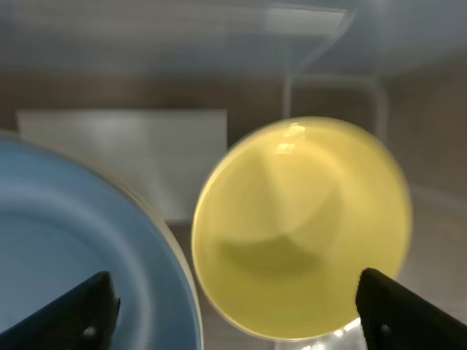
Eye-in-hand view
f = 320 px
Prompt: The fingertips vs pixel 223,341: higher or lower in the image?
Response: Higher.

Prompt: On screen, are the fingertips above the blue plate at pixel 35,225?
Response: No.

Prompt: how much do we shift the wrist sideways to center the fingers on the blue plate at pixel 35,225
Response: 113mm left.

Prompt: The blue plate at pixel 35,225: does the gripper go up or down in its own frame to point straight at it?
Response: Down.

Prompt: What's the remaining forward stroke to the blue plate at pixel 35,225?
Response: Around 73mm.

